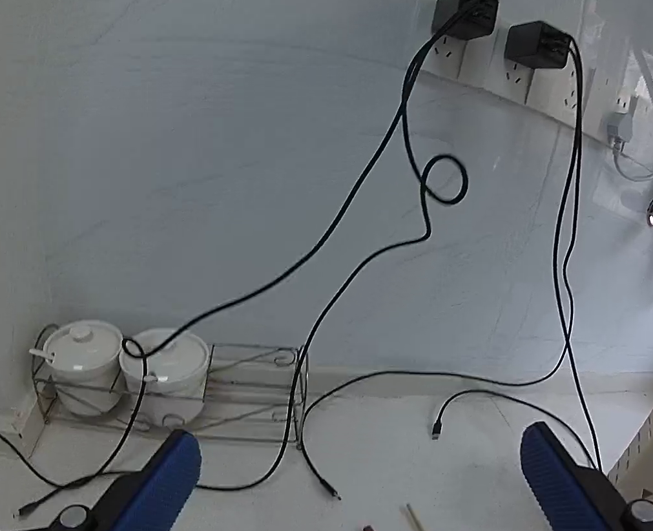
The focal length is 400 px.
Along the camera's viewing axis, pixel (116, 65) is 32.9 cm out.
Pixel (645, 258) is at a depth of 49.0 cm.
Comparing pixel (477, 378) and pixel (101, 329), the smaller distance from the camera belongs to pixel (101, 329).
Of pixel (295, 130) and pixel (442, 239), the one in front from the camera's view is pixel (295, 130).
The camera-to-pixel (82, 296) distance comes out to 41.6 cm.
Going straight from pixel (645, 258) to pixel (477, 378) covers 35.1 cm.
